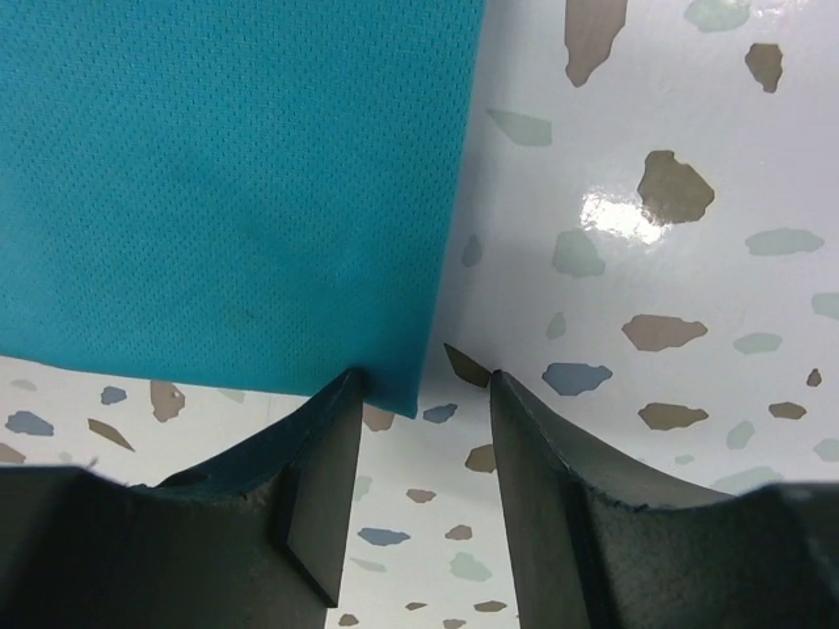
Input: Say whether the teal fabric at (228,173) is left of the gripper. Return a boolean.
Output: true
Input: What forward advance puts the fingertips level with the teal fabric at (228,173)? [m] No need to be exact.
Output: 0.02 m in the pointing direction.
